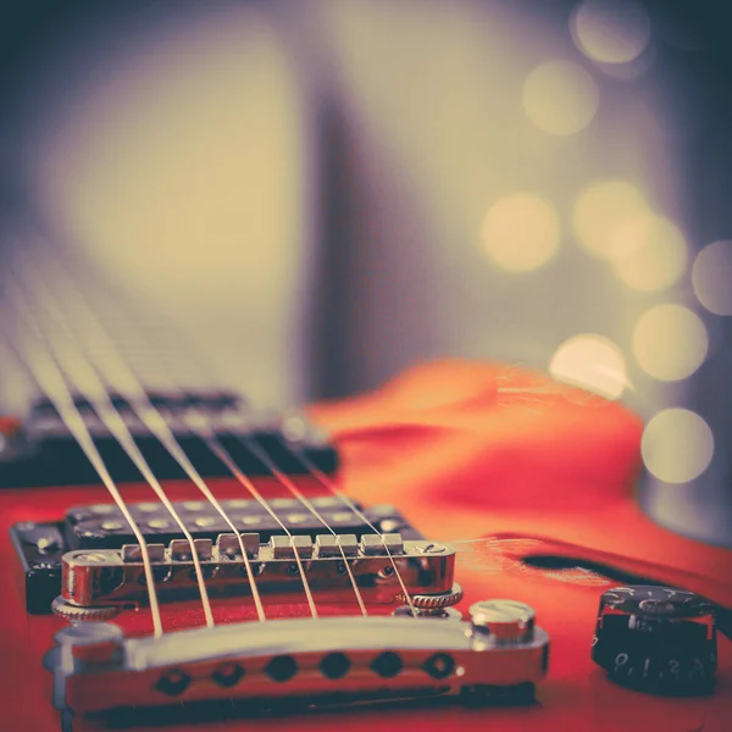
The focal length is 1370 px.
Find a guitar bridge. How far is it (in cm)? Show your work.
Pixel: (304, 659)
Endpoints: (51, 670), (545, 648)
Apparent size = √((545 − 51)² + (670 − 648)²) = 494 px
Real size ≈ 9.9 cm
Depth = focal length × real size ÷ apparent size = 1370 × 9.9 ÷ 494 = 27.5 cm
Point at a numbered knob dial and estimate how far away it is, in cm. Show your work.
Pixel: (656, 639)
Endpoints: (598, 615), (715, 664)
Apparent size = √((715 − 598)² + (664 − 615)²) = 127 px
Real size ≈ 2.7 cm
Depth = focal length × real size ÷ apparent size = 1370 × 2.7 ÷ 127 = 29.1 cm
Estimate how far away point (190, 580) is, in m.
0.30
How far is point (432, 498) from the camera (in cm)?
42.4
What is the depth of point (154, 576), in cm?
30.2
